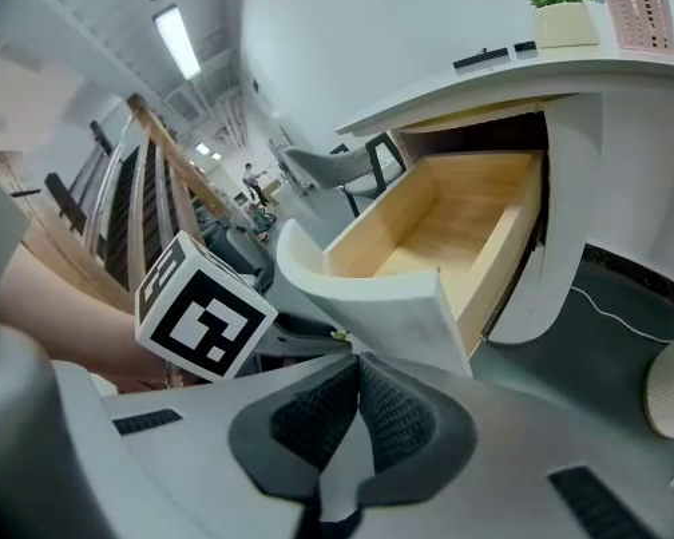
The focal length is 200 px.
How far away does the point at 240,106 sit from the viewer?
11.018 ft

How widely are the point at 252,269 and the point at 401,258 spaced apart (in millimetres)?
1693

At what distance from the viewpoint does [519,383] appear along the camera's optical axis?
1.476 ft

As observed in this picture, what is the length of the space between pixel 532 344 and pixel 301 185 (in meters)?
3.943

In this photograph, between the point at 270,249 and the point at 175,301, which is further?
the point at 270,249

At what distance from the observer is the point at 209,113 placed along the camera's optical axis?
9.967ft

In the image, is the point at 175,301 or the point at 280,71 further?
the point at 280,71

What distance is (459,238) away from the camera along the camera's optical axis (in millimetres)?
304

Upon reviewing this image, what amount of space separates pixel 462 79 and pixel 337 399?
0.223 meters

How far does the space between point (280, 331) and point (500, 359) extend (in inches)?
28.82

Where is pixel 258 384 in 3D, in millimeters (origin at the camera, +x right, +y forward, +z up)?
(-32, 75, -47)

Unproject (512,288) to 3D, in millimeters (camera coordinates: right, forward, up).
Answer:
(226, 208, -29)

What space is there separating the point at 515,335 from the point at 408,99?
680 mm

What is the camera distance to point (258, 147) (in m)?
3.911

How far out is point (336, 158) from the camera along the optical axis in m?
0.791

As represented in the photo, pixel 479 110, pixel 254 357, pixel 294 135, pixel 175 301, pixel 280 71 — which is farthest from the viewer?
pixel 294 135

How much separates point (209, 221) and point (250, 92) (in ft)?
8.712

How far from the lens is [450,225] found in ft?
1.094

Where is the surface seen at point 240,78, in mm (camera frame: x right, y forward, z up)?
(-1725, 2399, 3132)

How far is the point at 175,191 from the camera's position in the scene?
1.561 meters

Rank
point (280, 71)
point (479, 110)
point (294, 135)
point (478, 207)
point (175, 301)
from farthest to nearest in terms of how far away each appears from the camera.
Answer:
point (294, 135)
point (280, 71)
point (478, 207)
point (479, 110)
point (175, 301)

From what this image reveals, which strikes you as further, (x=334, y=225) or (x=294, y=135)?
(x=294, y=135)

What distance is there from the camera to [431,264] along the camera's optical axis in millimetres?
309
